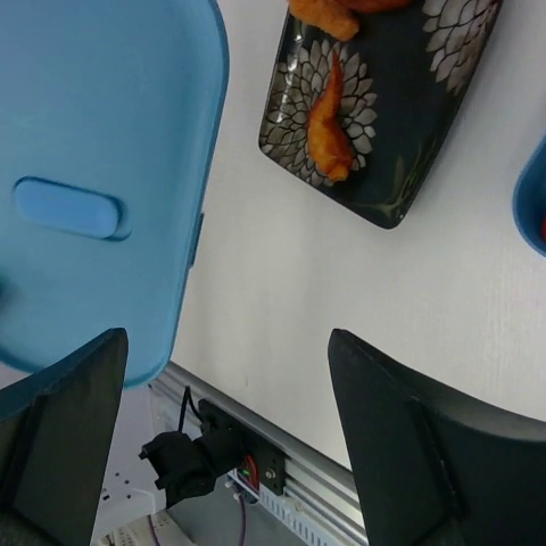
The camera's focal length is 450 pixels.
If the blue lid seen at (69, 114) swapped spots with whatever lies at the centre of the frame, would the centre item head right or left? Format: JSON
=> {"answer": "left"}
Which direction in the camera image, right or left, would you advise sending the gripper so it ends up nearer the blue lid? Format: JSON
=> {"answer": "left"}
